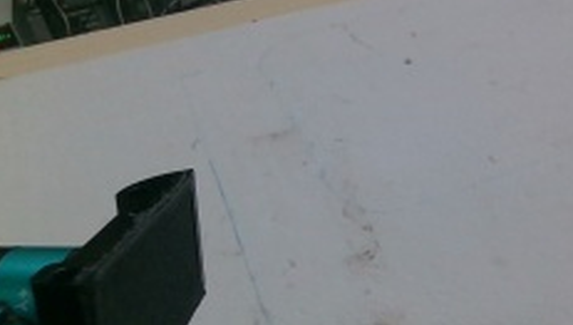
how far is the spot at (x=522, y=8) from the spot at (x=489, y=145) in real life

16.3 cm

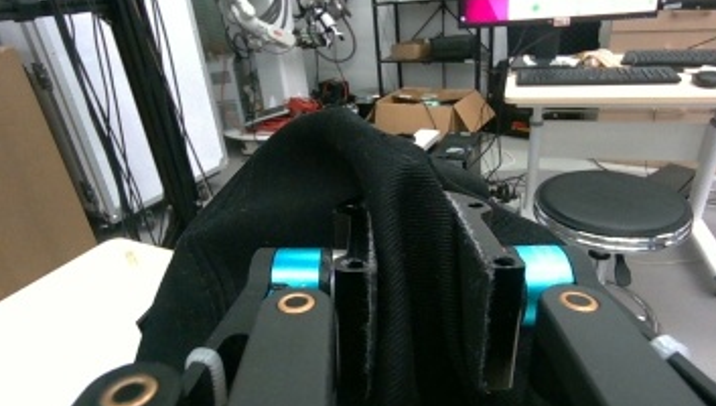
how far is the spot at (x=132, y=352) from the spot at (x=522, y=157) in real life

229.8 cm

